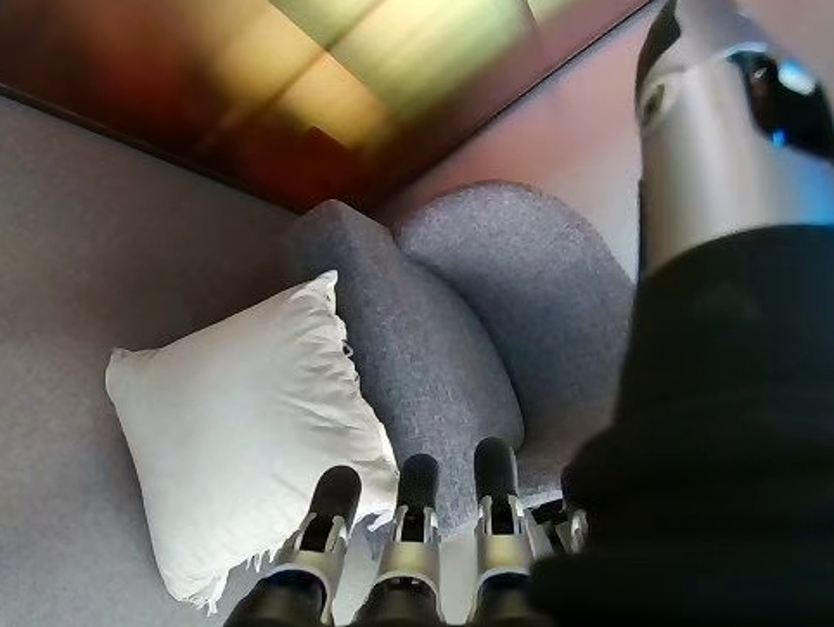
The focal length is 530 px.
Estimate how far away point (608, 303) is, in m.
1.308
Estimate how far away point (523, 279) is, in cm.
129.8
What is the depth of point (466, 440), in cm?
91.8
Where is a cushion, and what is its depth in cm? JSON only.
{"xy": [244, 420], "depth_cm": 73.1}
